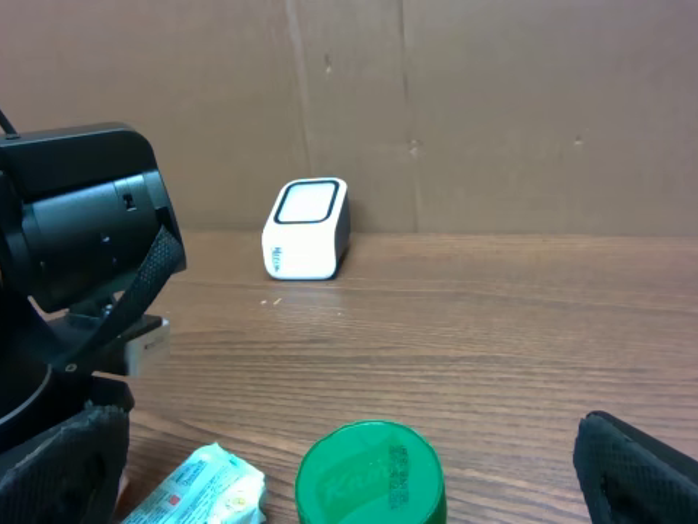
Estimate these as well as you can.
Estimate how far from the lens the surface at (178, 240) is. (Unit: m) 0.194
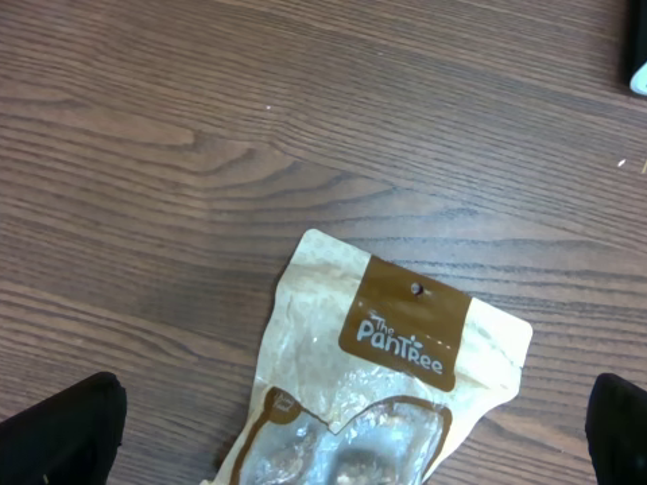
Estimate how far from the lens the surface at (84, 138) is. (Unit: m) 0.292
